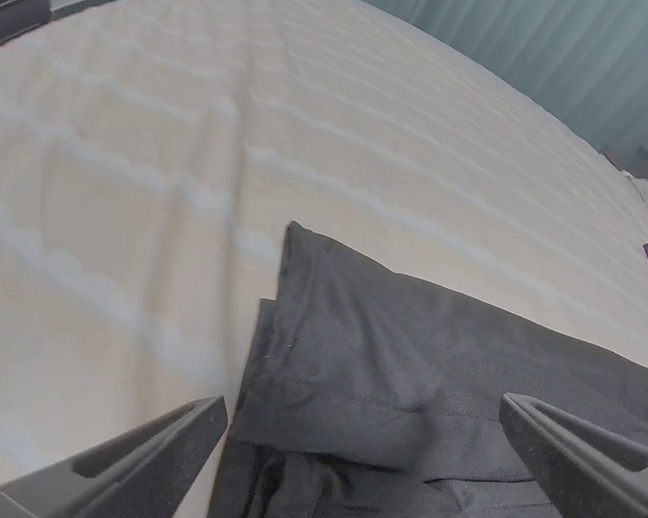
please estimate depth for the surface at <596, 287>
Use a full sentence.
Measured from the camera, the surface at <596, 287> is 0.284 m away.
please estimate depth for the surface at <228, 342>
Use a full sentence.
Measured from the camera, the surface at <228, 342> is 0.139 m away.
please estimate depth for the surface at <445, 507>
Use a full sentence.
Measured from the camera, the surface at <445, 507> is 0.109 m away.
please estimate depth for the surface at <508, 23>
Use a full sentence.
Measured from the camera, the surface at <508, 23> is 0.939 m away.
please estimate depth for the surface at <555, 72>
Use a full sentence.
Measured from the camera, the surface at <555, 72> is 1.008 m away.
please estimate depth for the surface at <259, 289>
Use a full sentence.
Measured from the camera, the surface at <259, 289> is 0.160 m away.
